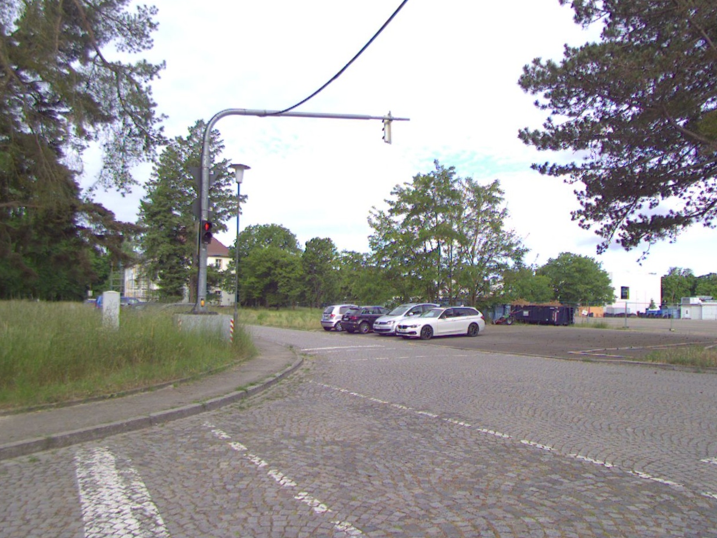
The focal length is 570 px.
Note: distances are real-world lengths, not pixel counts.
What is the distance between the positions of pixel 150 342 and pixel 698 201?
2112 centimetres

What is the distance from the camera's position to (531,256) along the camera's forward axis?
130 feet

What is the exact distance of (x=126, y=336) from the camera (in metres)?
10.3

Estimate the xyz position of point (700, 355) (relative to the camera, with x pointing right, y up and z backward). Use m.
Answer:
(8.95, -2.16, -15.03)

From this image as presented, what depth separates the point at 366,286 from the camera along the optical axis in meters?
38.6

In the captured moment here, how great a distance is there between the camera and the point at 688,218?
73.4 ft

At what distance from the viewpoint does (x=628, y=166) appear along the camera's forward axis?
19.5m

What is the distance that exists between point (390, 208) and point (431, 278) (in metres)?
5.32

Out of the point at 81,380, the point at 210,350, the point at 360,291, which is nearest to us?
the point at 81,380

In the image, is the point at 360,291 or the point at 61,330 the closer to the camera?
the point at 61,330

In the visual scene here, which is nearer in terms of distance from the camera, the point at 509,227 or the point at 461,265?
the point at 461,265

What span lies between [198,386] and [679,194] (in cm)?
2335

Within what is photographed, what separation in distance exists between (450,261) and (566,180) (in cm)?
1866

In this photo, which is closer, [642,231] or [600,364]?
[600,364]

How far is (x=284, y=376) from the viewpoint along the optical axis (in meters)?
12.1

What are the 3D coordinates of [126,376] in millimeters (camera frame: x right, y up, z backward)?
(-3790, -1682, -9284)

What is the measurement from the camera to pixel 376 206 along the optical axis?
39.0 m

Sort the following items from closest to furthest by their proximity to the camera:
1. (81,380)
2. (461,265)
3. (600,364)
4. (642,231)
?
(81,380), (600,364), (642,231), (461,265)

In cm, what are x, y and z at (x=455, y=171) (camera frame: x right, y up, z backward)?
(646, 619, -3839)

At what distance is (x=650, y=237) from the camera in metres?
24.0

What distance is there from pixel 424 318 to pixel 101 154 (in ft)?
57.9

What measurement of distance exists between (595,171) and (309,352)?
10.7 m

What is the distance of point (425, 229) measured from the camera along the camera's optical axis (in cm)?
3531
